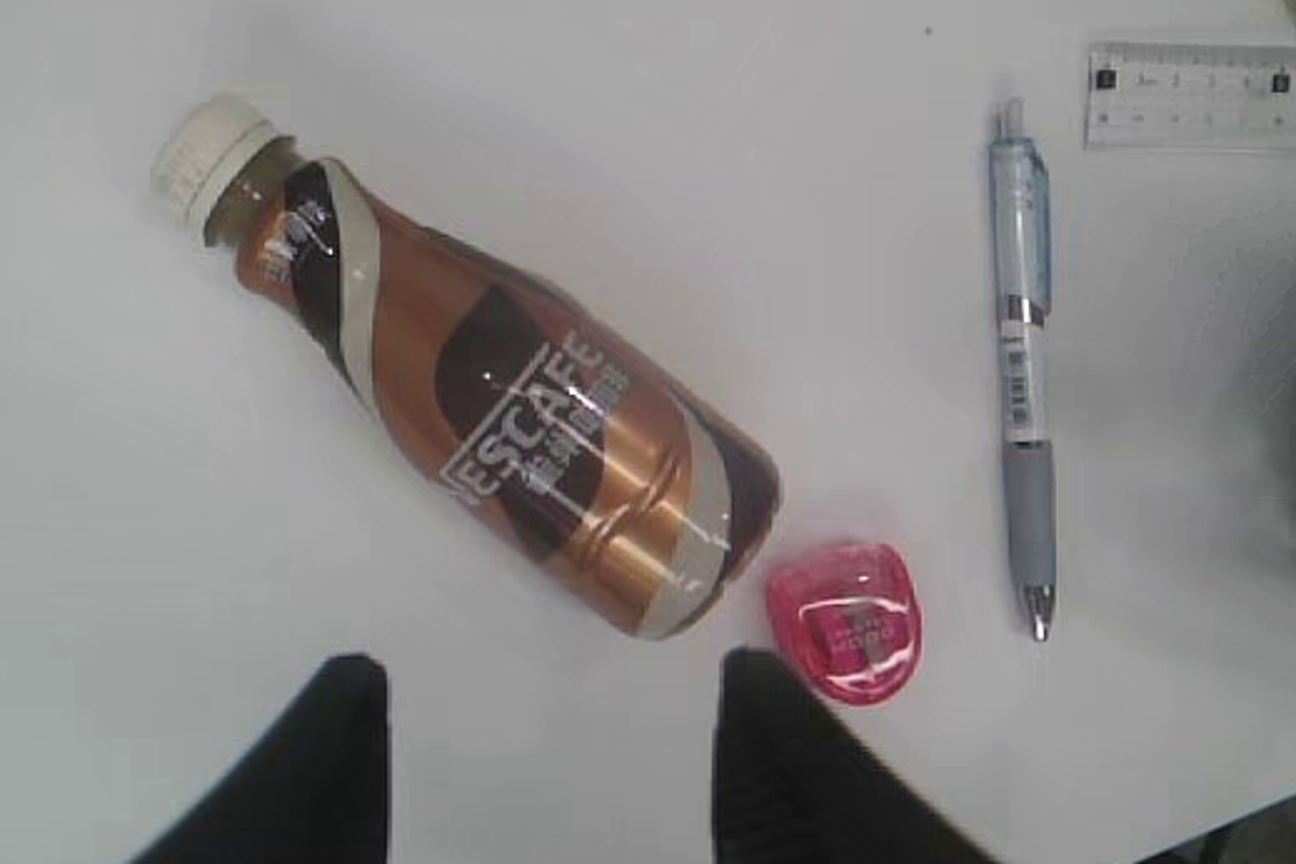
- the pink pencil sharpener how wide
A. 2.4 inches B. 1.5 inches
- B.
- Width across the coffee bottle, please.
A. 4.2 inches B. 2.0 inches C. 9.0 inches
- B.
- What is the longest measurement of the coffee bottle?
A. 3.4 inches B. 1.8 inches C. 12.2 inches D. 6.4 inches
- D.
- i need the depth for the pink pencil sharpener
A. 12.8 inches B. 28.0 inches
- A.
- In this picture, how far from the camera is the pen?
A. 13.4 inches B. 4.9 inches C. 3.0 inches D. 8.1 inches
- A.
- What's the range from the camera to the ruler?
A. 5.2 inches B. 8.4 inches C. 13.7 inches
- C.
